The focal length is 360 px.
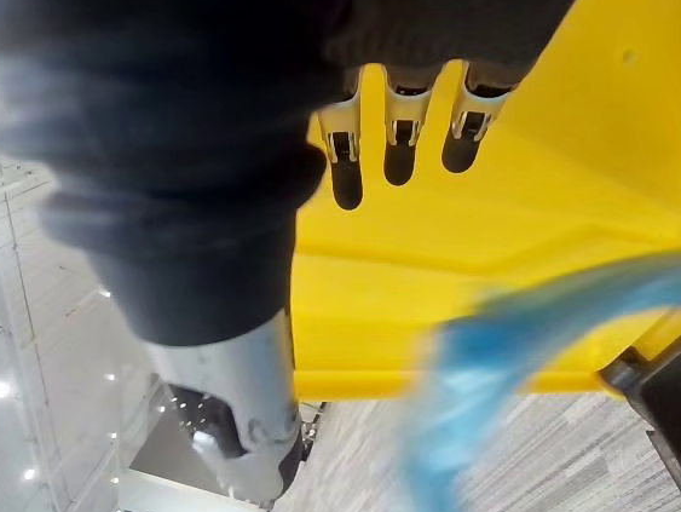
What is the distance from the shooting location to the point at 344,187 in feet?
0.51

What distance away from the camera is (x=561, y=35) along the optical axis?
167mm

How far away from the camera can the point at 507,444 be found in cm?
82.7

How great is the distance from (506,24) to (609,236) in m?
0.23

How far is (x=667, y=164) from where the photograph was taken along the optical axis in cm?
21.8

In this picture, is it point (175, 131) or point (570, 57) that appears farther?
point (570, 57)

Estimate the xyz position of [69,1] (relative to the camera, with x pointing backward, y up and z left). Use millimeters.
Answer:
(-42, 29, 31)

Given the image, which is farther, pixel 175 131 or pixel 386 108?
pixel 386 108

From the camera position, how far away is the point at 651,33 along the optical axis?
0.17 m

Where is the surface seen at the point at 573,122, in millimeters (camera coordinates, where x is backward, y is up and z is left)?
(-190, 69, -121)

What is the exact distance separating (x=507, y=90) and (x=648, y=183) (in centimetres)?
18.7

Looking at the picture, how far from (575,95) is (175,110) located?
0.662 feet

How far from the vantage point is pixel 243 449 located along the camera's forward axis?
6.8cm

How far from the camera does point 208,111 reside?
44 mm

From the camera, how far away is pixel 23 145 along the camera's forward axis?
0.155ft

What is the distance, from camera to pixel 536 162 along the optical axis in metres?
0.20

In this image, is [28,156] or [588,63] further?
[588,63]

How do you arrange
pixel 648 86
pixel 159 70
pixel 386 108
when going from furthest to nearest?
pixel 648 86 → pixel 386 108 → pixel 159 70

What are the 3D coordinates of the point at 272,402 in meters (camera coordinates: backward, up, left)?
(-0.068, -0.027, 0.013)

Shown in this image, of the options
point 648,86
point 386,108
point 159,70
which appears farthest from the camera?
point 648,86

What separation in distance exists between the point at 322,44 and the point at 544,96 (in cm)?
17.0

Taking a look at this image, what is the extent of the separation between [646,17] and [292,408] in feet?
0.74
